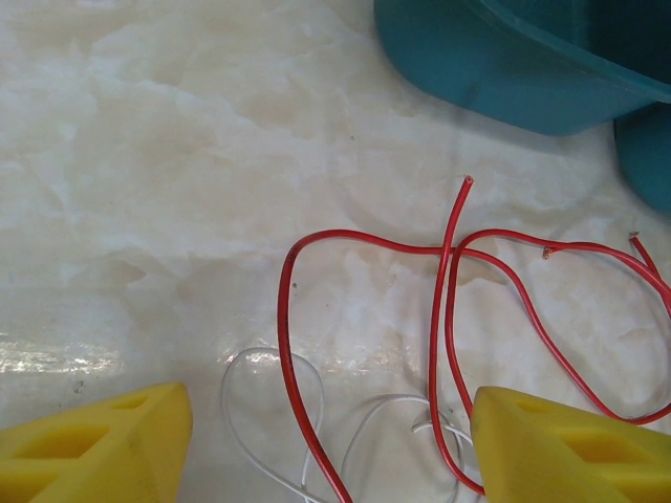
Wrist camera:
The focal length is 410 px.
<question>Calculate the tool-frame translation, excluding approach, that aligns the gripper with the teal bin located at (548, 67).</question>
<answer>right by 8.4 cm; up by 6.8 cm</answer>
<question>How deep is the teal bin located at (548, 67) relative to the fingertips, in the gripper's pointing direction?</question>
<answer>10.7 cm</answer>
